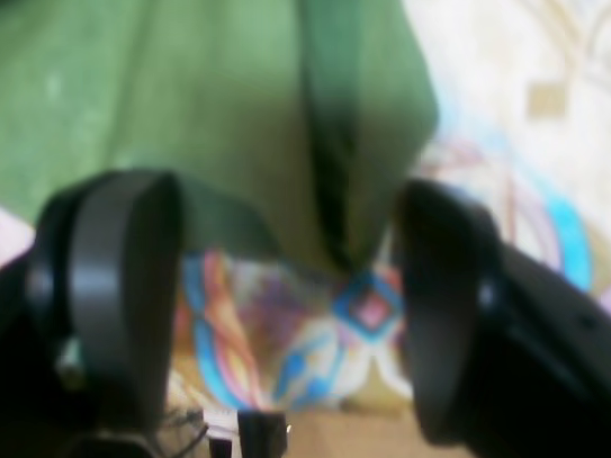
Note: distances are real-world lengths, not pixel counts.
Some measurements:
From pixel (450, 36) to pixel (492, 197) it is 3.2 centimetres.
From pixel (183, 428) to pixel (217, 108) it is 101.4 centimetres.
From pixel (419, 95) to pixel (497, 83) it is 1.4 centimetres.
In the depth comparison of pixel (450, 36) and pixel (183, 428), the closer one is pixel (450, 36).
Looking through the camera, pixel (419, 95) is about 12.2 centimetres away.
In camera coordinates, pixel (217, 108) has a depth of 11.6 centimetres.
The range from the camera to pixel (266, 267) is 13.7 centimetres.
From the viewpoint of this photo, pixel (492, 197) is 12.3 centimetres away.
